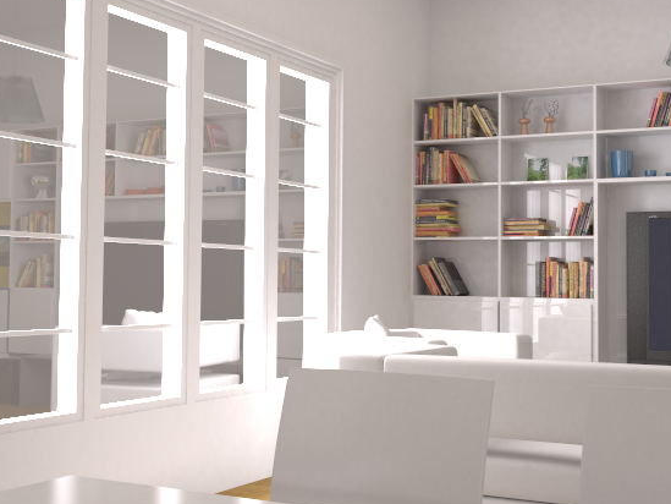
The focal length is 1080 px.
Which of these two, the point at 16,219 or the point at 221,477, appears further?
the point at 221,477

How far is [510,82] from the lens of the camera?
26.7 feet

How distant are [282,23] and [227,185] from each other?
111 cm

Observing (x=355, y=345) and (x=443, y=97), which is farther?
(x=443, y=97)

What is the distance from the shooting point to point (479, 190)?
8144 millimetres

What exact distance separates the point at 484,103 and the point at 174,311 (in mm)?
3613

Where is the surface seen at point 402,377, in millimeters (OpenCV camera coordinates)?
(143, 269, 2355)

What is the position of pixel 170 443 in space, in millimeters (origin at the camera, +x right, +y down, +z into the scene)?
(-814, 942, 5321)

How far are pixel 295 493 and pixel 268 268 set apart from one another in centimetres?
387

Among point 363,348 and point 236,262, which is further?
point 236,262

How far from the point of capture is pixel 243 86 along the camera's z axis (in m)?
6.04

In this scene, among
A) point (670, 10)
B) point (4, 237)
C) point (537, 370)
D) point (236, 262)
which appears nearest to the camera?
point (537, 370)

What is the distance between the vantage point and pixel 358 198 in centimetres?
726

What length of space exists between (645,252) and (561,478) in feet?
13.6

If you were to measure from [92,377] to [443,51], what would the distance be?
4.60 metres

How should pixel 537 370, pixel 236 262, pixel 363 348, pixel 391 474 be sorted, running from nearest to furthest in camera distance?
1. pixel 391 474
2. pixel 537 370
3. pixel 363 348
4. pixel 236 262

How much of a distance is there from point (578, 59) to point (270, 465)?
3783 millimetres

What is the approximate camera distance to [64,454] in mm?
4616

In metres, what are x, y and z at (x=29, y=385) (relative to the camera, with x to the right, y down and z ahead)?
(-1.28, 0.56, 4.49)

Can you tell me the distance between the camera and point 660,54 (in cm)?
767

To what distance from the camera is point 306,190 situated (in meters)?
6.70

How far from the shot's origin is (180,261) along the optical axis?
5432 millimetres

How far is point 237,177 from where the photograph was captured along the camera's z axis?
5.98 metres
